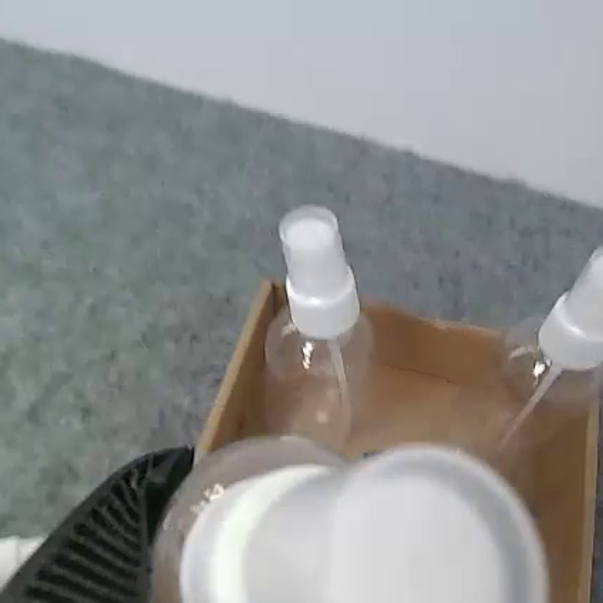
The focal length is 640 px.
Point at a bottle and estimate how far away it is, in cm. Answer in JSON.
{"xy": [317, 347], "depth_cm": 23.4}
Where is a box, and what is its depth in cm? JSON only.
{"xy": [431, 364], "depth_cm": 33.1}
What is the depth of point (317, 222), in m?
0.20
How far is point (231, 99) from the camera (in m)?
0.44
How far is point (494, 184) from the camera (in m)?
0.42
